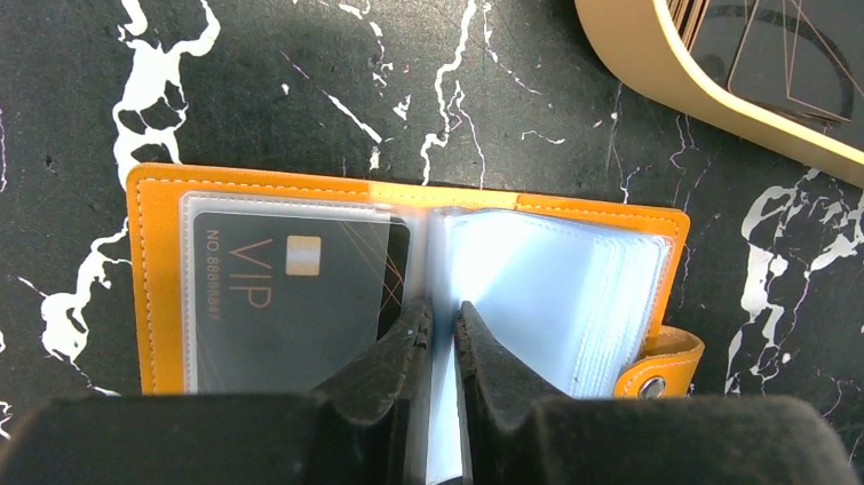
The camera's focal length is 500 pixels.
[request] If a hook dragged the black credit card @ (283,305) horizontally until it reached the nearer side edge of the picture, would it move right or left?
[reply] left
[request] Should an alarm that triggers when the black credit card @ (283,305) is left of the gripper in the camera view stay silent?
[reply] no
